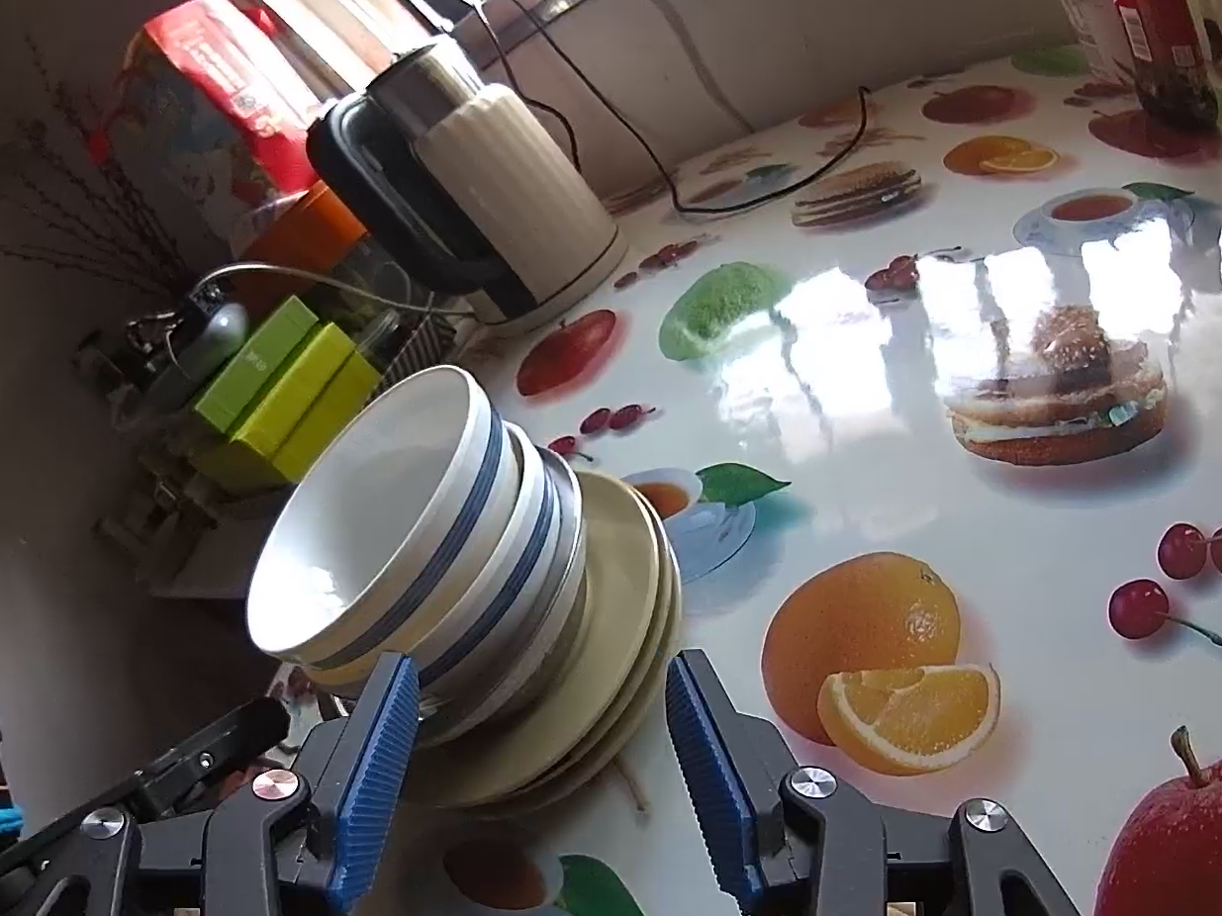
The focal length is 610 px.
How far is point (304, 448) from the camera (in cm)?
53.1
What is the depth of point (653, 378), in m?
0.33
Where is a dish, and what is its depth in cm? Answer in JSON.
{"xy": [359, 502], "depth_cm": 22.8}
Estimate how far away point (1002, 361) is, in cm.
18.1
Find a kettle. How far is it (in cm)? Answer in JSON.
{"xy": [447, 167], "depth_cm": 38.5}
